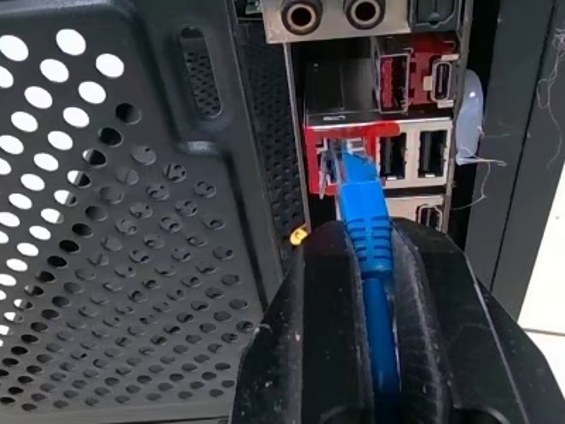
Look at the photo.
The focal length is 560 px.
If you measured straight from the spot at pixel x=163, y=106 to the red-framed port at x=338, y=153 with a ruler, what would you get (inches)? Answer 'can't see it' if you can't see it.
Around 1.5 inches
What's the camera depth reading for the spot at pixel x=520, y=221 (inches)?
Around 5.4 inches
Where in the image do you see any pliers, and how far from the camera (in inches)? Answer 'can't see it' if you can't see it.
can't see it
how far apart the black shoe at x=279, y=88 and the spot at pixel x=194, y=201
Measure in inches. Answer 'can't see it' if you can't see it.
can't see it
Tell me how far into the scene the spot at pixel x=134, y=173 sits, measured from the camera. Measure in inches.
Around 5.0 inches
